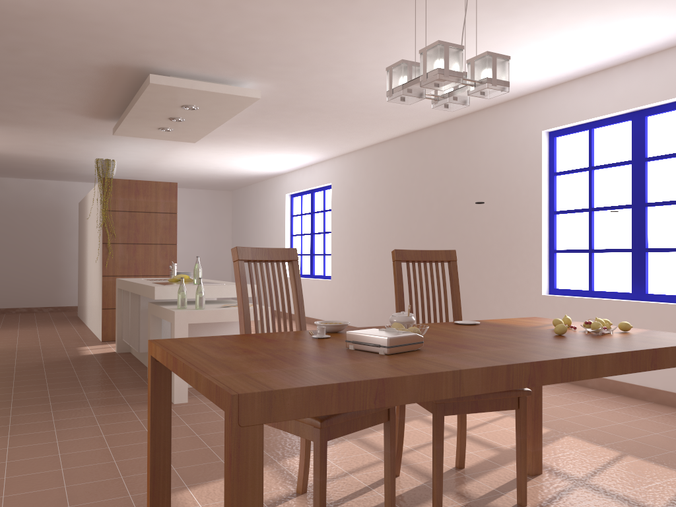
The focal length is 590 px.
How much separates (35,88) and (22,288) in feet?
22.7

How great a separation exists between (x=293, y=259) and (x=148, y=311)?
282cm

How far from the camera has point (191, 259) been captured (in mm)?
12362

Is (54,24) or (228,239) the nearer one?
(54,24)

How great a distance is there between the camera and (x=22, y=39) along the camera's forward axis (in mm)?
3980

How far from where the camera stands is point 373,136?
279 inches

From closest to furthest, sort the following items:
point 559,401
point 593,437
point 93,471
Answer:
point 93,471 → point 593,437 → point 559,401

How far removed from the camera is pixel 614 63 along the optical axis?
14.5ft

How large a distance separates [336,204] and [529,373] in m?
7.02

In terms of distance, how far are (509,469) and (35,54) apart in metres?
4.18

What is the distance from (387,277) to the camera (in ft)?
23.8

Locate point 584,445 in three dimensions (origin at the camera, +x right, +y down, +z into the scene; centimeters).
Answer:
(134, 105, 319)

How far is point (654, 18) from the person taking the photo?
141 inches

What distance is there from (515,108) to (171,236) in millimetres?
4467

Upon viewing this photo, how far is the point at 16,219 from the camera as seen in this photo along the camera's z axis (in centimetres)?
1084

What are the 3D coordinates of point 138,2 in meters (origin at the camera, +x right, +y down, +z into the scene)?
(-1.16, -1.46, 3.39)

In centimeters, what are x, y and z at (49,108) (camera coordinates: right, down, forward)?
(-285, -144, 580)

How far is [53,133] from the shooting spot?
6.96 metres

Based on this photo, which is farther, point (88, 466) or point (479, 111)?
point (479, 111)

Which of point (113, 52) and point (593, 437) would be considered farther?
point (113, 52)

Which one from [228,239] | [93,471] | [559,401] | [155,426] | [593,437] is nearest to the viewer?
[155,426]

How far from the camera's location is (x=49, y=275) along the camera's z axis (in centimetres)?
1109

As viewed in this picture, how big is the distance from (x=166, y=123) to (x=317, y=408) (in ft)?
16.8
